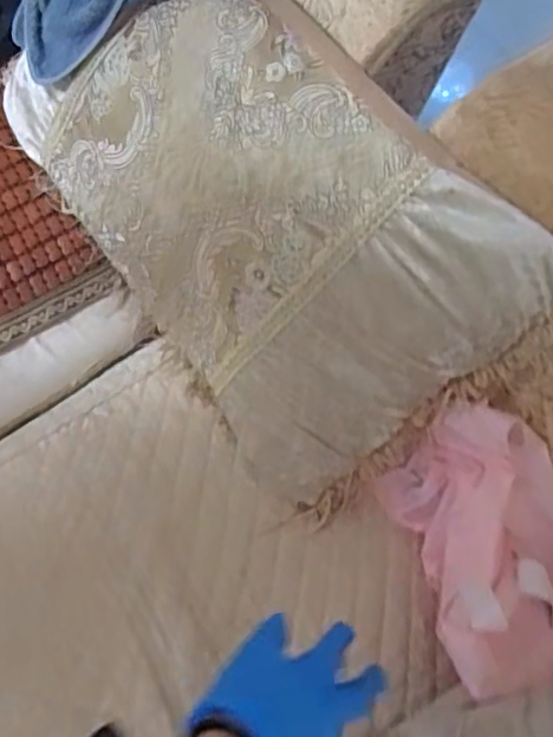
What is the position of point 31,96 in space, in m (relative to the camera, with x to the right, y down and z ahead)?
(-0.309, -0.341, 0.789)

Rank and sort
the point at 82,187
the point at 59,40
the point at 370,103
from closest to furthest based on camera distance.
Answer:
the point at 370,103 < the point at 59,40 < the point at 82,187

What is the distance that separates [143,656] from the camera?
0.79m

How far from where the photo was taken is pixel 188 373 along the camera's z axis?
0.86 metres

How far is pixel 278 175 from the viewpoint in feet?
2.14

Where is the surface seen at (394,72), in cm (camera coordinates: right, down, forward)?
(12.3, -30.8, 68.9)

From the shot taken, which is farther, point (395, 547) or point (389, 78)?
point (395, 547)

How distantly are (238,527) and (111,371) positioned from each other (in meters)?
0.23

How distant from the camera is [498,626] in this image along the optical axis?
2.445 ft

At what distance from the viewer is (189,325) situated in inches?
30.52

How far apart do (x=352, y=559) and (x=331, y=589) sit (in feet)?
0.13

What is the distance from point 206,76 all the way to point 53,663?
617 mm

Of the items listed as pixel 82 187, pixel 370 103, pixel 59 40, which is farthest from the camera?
pixel 82 187

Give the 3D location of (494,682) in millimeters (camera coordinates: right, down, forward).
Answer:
(182, 256, 731)

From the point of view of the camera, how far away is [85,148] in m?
0.76

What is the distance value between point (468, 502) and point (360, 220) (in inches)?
12.93

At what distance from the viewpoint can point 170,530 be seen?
2.661 feet

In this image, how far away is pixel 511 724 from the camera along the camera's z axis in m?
0.66

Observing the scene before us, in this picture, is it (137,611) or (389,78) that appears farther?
(137,611)

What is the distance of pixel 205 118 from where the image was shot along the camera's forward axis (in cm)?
66.9

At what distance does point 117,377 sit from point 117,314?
7.7cm

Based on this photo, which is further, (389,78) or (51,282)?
(51,282)

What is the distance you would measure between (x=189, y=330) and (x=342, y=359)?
0.566 ft
